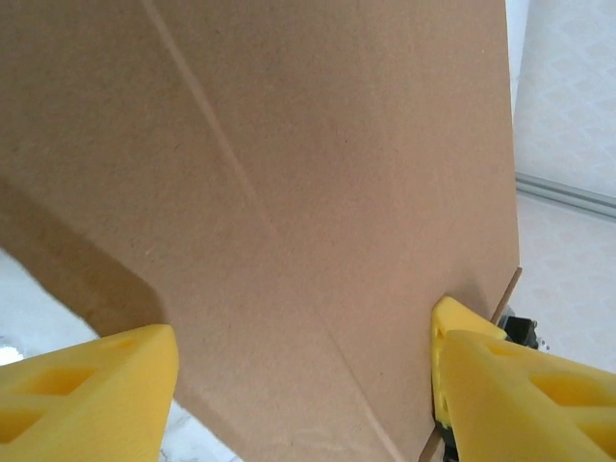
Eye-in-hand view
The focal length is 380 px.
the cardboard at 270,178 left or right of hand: left
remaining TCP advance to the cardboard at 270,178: 4 centimetres
